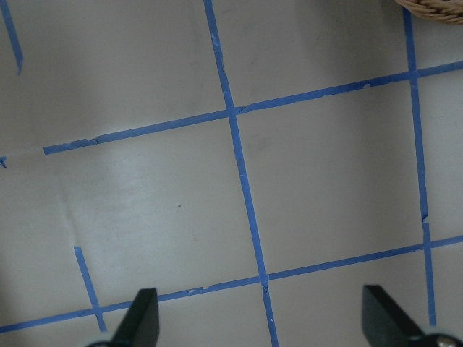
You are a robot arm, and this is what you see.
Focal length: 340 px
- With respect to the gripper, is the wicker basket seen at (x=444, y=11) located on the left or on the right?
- For the wicker basket seen at (x=444, y=11), it's right.
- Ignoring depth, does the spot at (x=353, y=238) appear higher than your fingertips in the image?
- Yes.
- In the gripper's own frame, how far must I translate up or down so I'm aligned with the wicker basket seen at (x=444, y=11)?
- Shift 20.2 cm up.
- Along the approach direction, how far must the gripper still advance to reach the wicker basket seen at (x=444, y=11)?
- About 20.4 cm.
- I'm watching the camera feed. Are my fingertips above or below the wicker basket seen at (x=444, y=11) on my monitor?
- The fingertips appear below the wicker basket seen at (x=444, y=11) in the picture.
